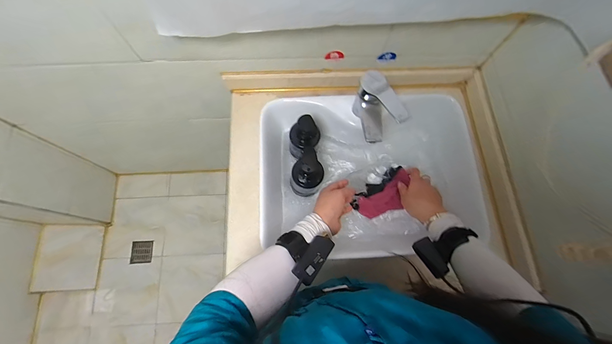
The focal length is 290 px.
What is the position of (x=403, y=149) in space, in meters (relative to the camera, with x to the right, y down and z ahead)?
(0.261, -0.059, 0.768)

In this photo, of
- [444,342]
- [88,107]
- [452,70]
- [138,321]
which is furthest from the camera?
[138,321]

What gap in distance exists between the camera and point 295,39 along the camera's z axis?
0.693m

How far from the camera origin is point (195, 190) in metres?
1.537

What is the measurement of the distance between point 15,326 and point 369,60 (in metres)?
1.712

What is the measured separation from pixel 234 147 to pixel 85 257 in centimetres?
110.7

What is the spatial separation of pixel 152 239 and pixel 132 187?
0.284m

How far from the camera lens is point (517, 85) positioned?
725mm

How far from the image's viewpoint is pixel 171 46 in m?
0.673

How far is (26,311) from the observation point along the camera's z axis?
1.239 meters

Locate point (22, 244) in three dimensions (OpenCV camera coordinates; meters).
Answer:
(-1.200, 0.307, 1.220)

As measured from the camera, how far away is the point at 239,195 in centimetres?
74.0

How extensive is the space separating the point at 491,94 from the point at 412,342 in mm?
774

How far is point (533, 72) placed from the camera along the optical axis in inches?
26.80

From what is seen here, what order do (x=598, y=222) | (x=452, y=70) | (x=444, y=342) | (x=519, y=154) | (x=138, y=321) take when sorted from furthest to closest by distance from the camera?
(x=138, y=321)
(x=452, y=70)
(x=519, y=154)
(x=598, y=222)
(x=444, y=342)

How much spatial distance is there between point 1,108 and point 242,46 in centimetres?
98.3

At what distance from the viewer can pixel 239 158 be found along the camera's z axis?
0.775 metres

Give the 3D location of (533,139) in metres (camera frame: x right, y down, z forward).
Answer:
(0.488, -0.070, 0.618)

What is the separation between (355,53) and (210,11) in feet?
1.159

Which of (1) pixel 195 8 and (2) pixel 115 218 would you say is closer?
(1) pixel 195 8

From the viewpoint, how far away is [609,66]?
496mm

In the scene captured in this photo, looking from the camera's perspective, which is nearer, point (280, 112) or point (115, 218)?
point (280, 112)

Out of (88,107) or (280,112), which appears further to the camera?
(88,107)
